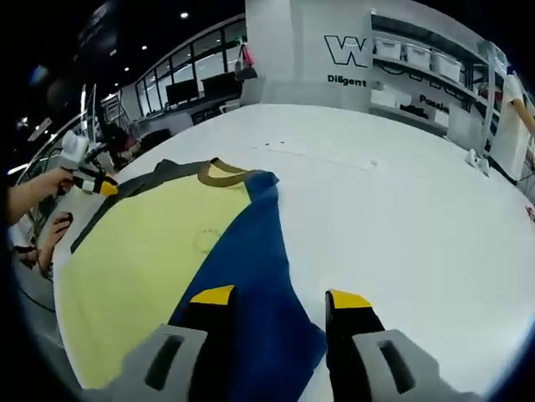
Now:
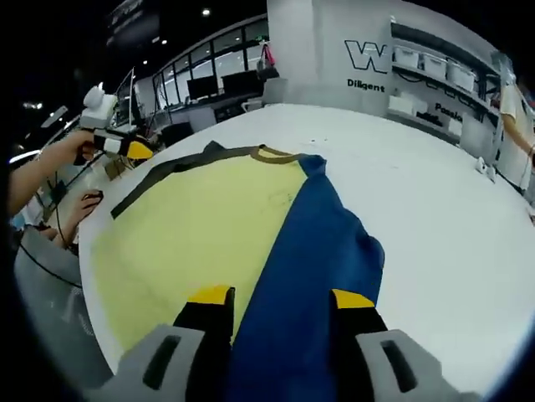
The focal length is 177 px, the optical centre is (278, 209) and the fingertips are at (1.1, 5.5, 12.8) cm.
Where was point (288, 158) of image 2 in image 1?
[236, 178]
